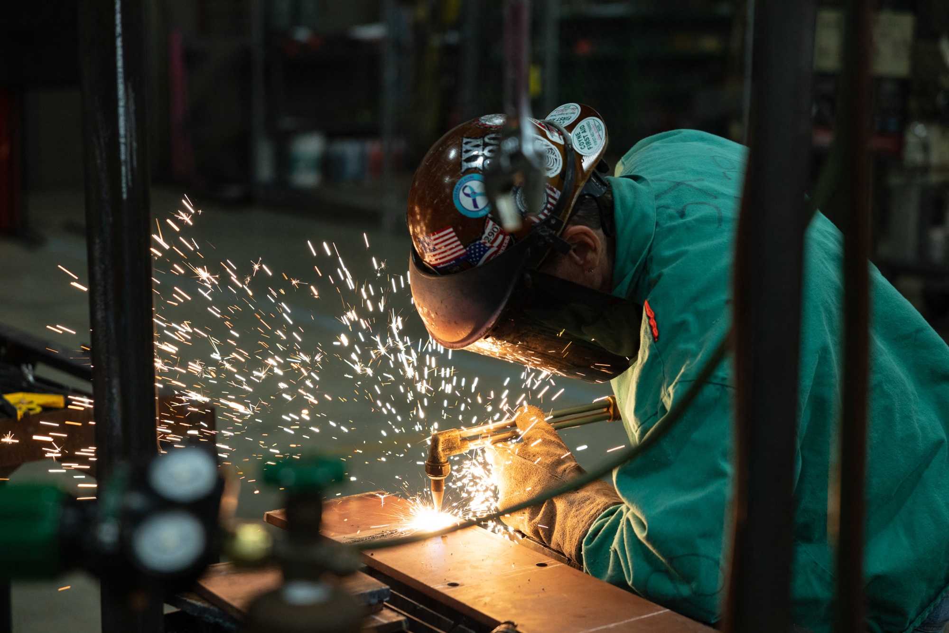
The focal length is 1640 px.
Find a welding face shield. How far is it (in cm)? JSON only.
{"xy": [528, 316], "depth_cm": 186.2}
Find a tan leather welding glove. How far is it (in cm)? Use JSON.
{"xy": [544, 475], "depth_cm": 200.0}
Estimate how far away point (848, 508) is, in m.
1.25
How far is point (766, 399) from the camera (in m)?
1.20
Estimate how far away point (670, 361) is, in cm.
175.9
